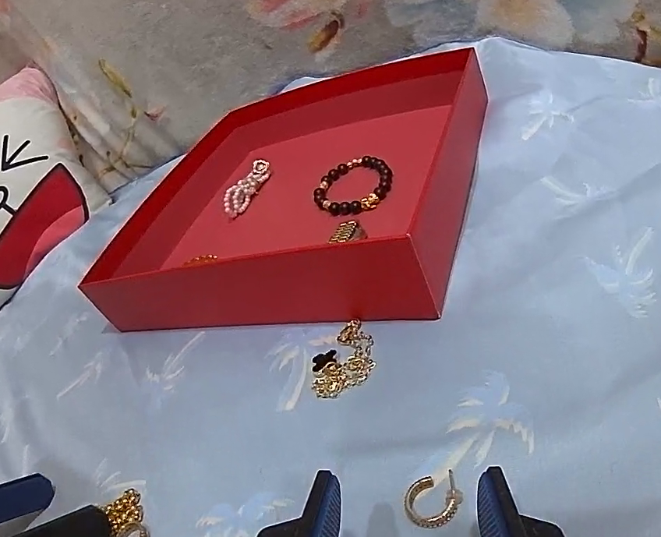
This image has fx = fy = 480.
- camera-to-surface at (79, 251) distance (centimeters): 49.1
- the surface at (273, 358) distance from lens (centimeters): 23.6
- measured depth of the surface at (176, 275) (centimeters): 25.5
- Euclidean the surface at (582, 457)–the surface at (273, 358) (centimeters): 15.3
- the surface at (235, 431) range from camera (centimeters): 20.3
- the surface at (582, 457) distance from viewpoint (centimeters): 13.1
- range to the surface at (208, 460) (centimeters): 19.4
